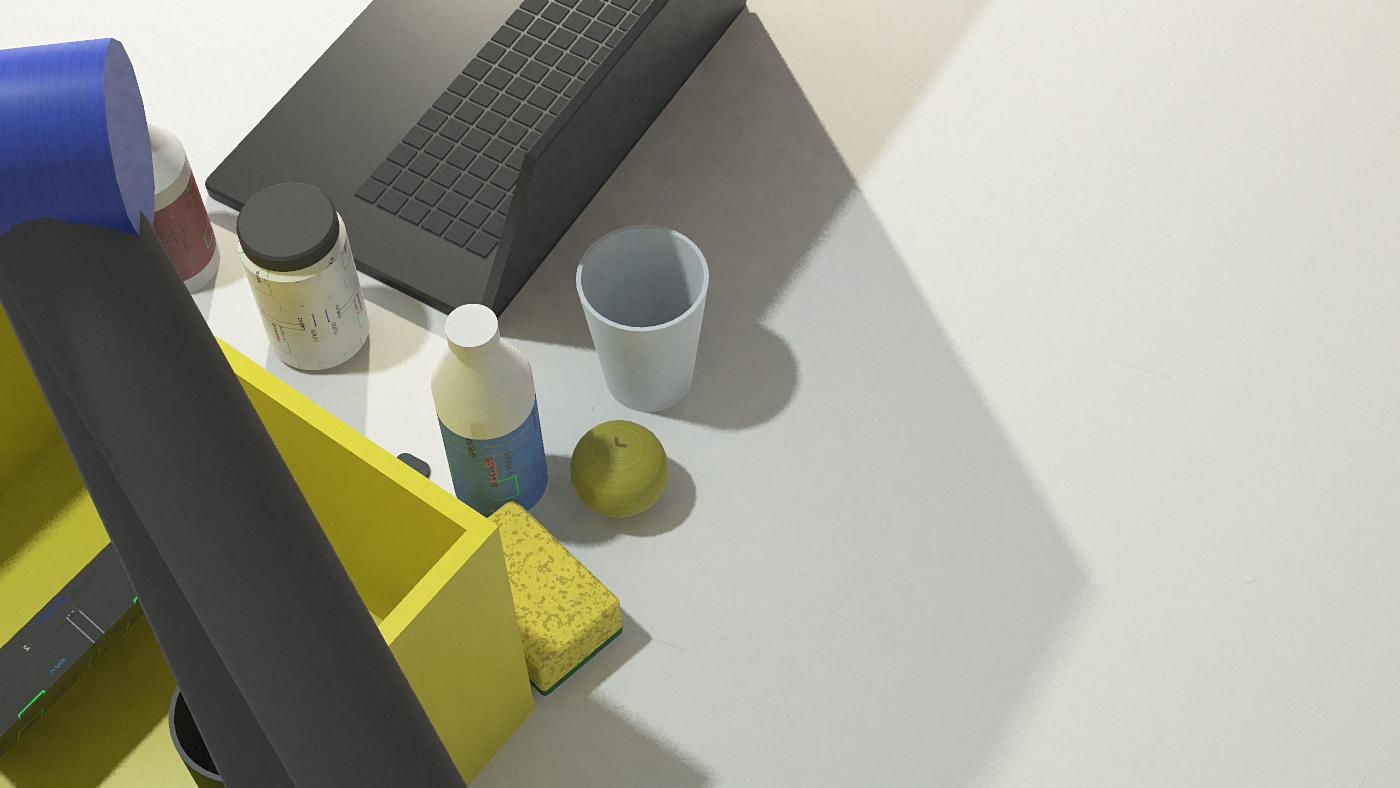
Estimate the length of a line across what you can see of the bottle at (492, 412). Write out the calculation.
Physical size ≈ 5.8 cm
Edge pixels: (438, 421), (536, 405)
Size in pixels = √((536 − 438)² + (421 − 405)²) = 99 px
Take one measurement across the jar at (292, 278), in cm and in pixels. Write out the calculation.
Physical size ≈ 6.6 cm
Edge pixels: (253, 292), (353, 259)
Size in pixels = √((353 − 253)² + (292 − 259)²) = 105 px
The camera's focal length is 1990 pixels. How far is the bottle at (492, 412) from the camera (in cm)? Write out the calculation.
Distance from the camera = focal length × physical size / size in pixels = 1990 × 5.8 / 99 = 116.6 cm
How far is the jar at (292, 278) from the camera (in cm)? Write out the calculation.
Distance from the camera = focal length × physical size / size in pixels = 1990 × 6.6 / 105 = 125.1 cm
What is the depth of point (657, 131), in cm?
144.4
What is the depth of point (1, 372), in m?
1.22
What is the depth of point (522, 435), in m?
1.19
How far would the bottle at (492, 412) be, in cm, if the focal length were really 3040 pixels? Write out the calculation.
Distance from the camera = focal length × physical size / size in pixels = 3040 × 5.8 / 99 = 178.1 cm
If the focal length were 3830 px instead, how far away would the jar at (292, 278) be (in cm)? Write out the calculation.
Distance from the camera = focal length × physical size / size in pixels = 3830 × 6.6 / 105 = 240.7 cm
